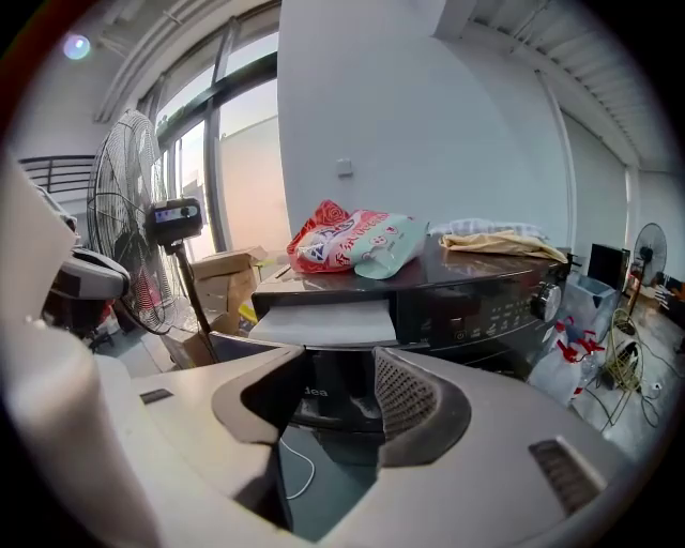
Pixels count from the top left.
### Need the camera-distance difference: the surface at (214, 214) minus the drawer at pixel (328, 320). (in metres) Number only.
1.138

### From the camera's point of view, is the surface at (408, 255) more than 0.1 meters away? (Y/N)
Y

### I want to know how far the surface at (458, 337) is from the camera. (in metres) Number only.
0.184

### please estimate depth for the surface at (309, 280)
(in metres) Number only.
0.252

